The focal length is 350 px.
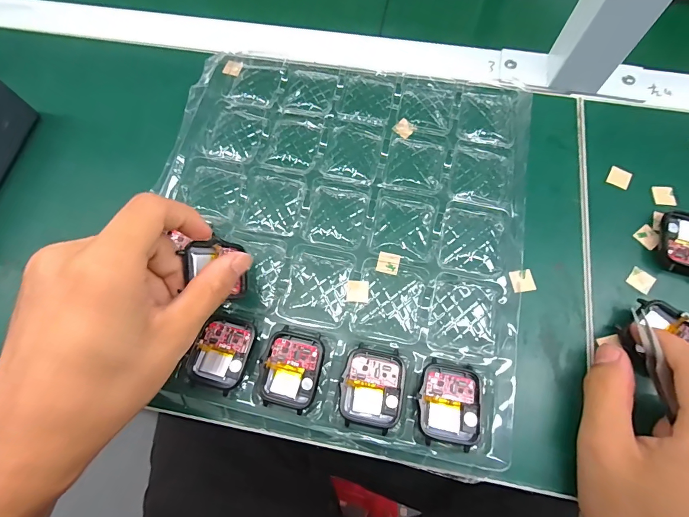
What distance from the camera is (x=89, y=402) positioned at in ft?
0.518

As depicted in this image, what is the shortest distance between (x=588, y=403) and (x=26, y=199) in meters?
0.422

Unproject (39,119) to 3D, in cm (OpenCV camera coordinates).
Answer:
(-26.5, -12.1, 30.9)

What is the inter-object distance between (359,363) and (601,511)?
144 millimetres

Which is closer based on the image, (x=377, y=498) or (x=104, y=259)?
(x=104, y=259)

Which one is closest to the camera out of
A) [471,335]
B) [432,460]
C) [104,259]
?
[104,259]

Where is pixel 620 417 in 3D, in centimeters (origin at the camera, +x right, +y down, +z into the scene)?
(14.7, 8.5, 18.8)

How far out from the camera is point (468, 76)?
316 mm

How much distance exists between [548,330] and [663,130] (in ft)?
0.663

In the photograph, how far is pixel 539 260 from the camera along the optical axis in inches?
9.86

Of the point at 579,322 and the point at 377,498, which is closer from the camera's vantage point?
the point at 579,322

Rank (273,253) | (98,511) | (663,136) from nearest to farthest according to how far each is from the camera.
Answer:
1. (273,253)
2. (663,136)
3. (98,511)

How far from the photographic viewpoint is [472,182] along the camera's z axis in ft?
0.884

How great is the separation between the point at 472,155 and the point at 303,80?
0.158 metres

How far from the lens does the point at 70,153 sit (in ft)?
0.959

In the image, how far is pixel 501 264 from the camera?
0.245 metres

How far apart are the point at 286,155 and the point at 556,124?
0.220m

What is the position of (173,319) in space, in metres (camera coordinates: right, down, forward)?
(-0.088, 0.032, 0.182)

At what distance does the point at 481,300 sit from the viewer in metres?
0.240

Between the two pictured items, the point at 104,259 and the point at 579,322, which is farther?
the point at 579,322

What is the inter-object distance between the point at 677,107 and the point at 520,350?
9.91 inches

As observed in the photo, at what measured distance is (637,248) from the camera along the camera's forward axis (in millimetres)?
255

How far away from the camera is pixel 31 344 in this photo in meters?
0.149
